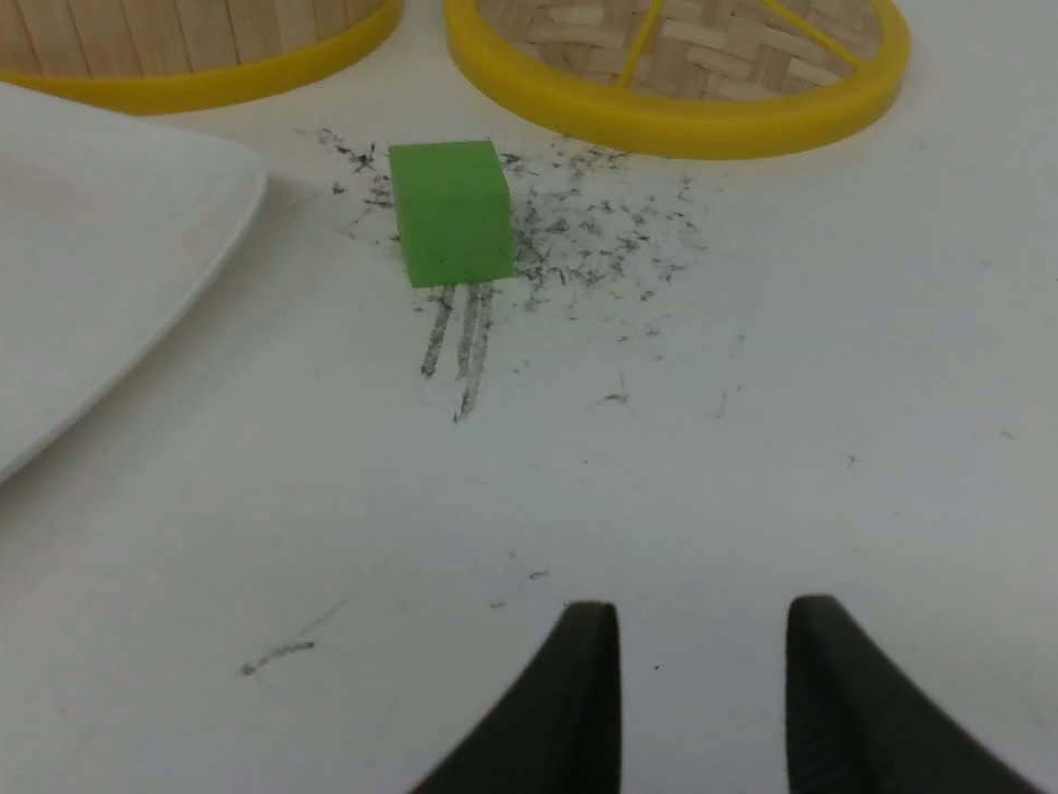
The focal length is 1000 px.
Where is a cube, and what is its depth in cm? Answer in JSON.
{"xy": [446, 174], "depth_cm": 32.7}
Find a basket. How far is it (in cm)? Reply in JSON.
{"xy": [142, 56], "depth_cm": 38.7}
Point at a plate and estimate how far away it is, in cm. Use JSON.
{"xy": [94, 202], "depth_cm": 34.5}
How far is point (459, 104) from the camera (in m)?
0.429
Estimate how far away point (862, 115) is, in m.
0.431
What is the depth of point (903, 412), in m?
0.311
